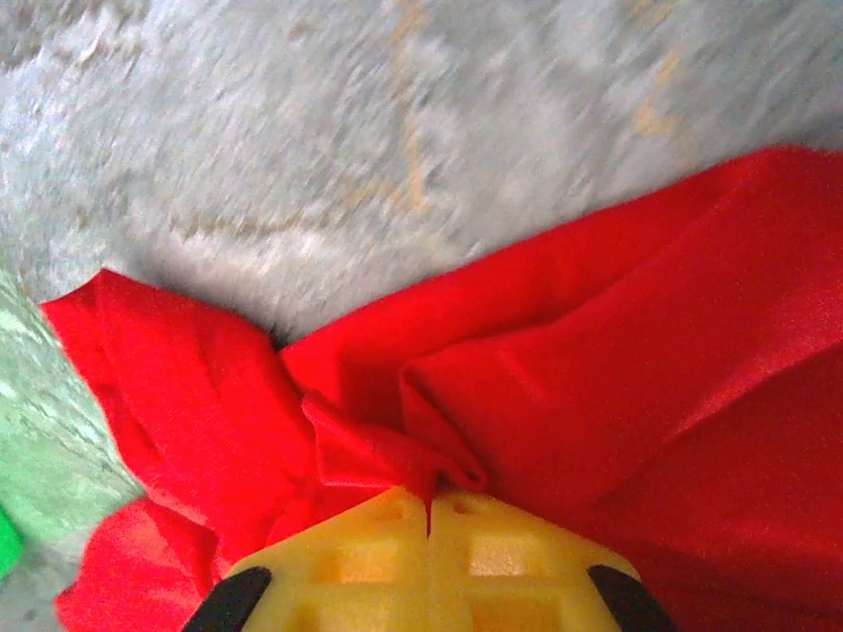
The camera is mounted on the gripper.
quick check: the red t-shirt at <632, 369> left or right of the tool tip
Right.

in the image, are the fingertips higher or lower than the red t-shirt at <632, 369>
Lower.

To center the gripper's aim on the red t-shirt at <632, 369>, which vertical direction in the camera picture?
Up.

